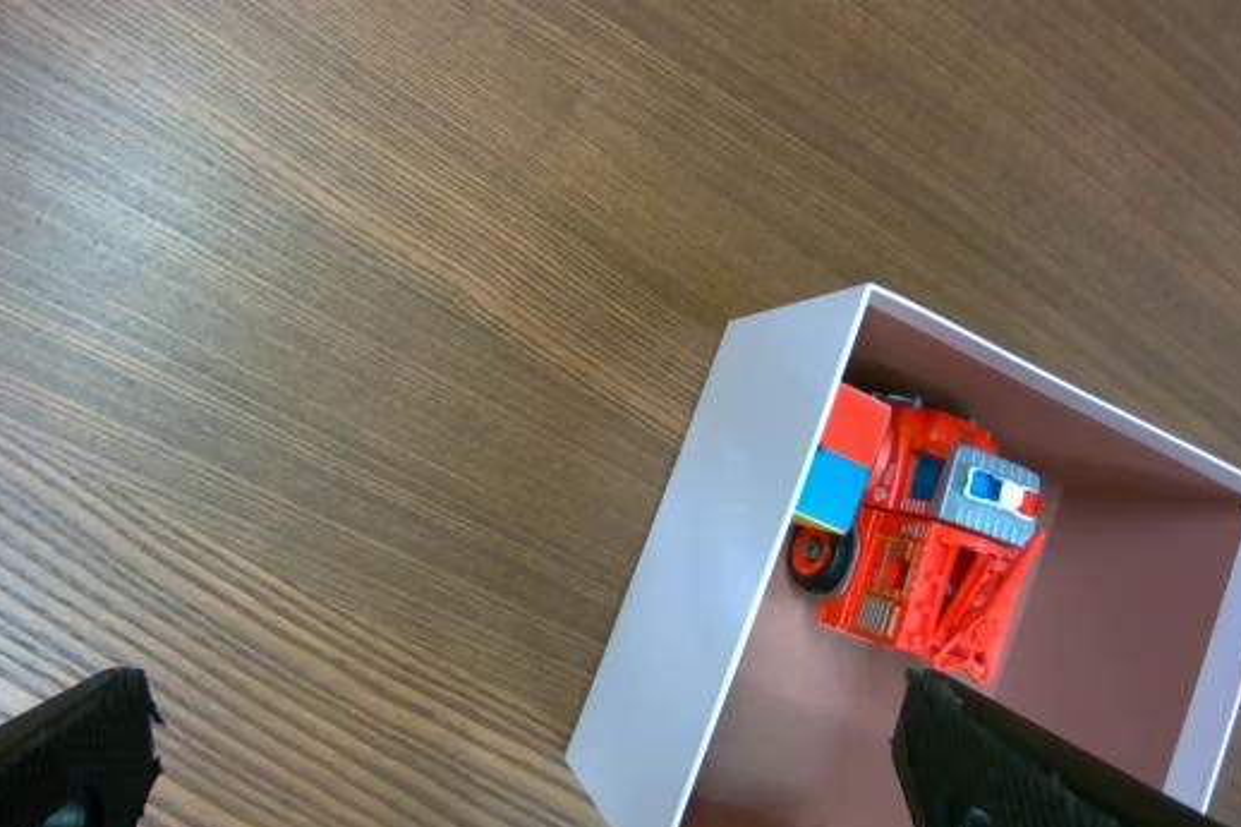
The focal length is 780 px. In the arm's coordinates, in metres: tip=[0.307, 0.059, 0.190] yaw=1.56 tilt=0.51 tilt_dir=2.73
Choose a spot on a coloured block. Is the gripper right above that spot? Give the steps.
Coloured block: pixel (858, 415)
Going straight down, the gripper lands at: (411, 526)
Offset right in the image ≈ 0.156 m
Offset up in the image ≈ 0.043 m
Image right, in the arm's axes = (cos(yaw), sin(yaw)) = (cos(1.56), sin(1.56)) = (0.011, 1.000)
Image up, in the arm's axes = (-sin(yaw), cos(yaw)) = (-1.000, 0.011)
Move = offset right * image right + offset up * image up = 0.156 * (0.011, 1.000) + 0.043 * (-1.000, 0.011) = (-0.041, 0.156) m
Goal = tip + move = (0.307, 0.059) + (-0.041, 0.156) = (0.266, 0.215) m
Length of the move = sqrt((-0.041)^2 + 0.156^2) = 0.161 m
Lined up (within 0.02 m)? 0.161 >= 0.02, so no
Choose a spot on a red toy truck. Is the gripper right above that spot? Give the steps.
Red toy truck: pixel (918, 578)
Going straight down, the gripper lands at: (411, 526)
Offset right in the image ≈ 0.175 m
Offset up in the image ≈ -0.015 m
Image right, in the arm's axes = (cos(yaw), sin(yaw)) = (cos(1.56), sin(1.56)) = (0.011, 1.000)
Image up, in the arm's axes = (-sin(yaw), cos(yaw)) = (-1.000, 0.011)
Move = offset right * image right + offset up * image up = 0.175 * (0.011, 1.000) + (-0.015) * (-1.000, 0.011) = (0.017, 0.175) m
Goal = tip + move = (0.307, 0.059) + (0.017, 0.175) = (0.324, 0.234) m
Length of the move = sqrt(0.017^2 + 0.175^2) = 0.176 m
Lined up (within 0.02 m)? 0.176 >= 0.02, so no
